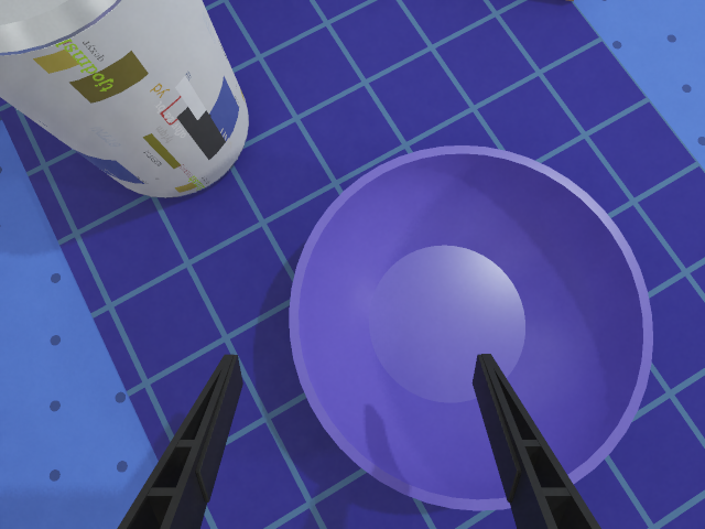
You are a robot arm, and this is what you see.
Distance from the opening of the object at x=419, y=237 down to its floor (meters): 0.040 meters
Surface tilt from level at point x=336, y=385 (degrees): 58 deg
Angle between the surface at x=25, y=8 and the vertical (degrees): 90 deg
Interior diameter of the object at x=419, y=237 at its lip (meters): 0.121 meters
